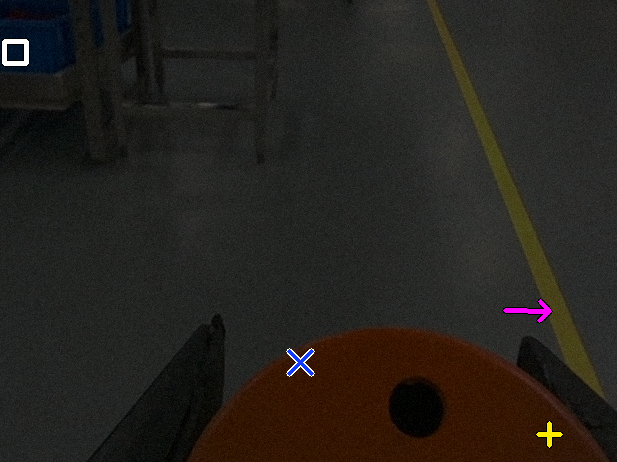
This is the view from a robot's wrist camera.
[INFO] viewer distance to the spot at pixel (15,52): 1882 millimeters.
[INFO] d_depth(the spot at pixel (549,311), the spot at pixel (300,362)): 1626 millimeters.
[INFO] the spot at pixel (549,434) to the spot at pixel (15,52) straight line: 2085 millimeters.
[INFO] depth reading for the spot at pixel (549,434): 67 millimeters.
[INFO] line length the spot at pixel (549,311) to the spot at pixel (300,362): 1742 millimeters.
